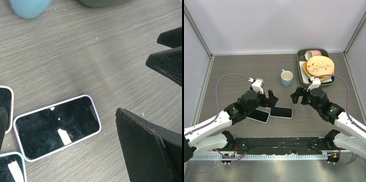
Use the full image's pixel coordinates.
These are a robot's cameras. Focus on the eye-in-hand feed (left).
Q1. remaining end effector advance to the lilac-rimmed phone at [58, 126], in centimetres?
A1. Depth-wise, along the approach, the lilac-rimmed phone at [58, 126] lies in front of the fingers by 7.6 centimetres.

